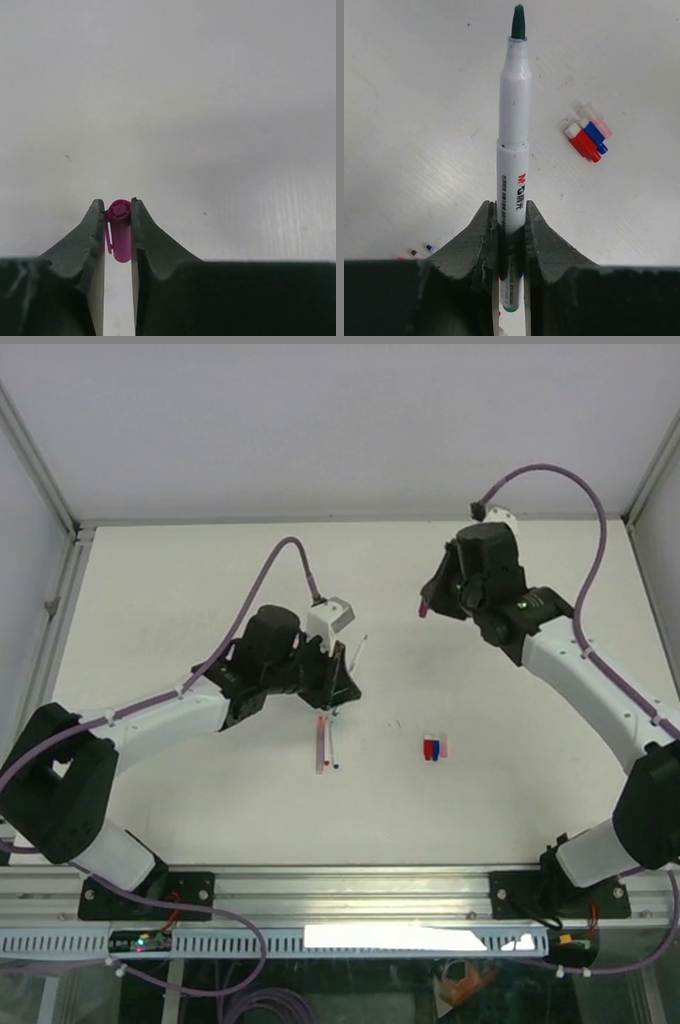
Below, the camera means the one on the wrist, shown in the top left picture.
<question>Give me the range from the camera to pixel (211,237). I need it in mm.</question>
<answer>338 mm</answer>
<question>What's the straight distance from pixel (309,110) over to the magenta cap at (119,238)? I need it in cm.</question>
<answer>25.9 cm</answer>
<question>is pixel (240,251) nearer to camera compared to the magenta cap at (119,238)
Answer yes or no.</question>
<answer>No</answer>
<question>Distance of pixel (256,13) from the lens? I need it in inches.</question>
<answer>13.4 in</answer>
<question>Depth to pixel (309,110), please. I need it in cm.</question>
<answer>32.3 cm</answer>
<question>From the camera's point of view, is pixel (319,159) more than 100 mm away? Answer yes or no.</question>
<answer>Yes</answer>
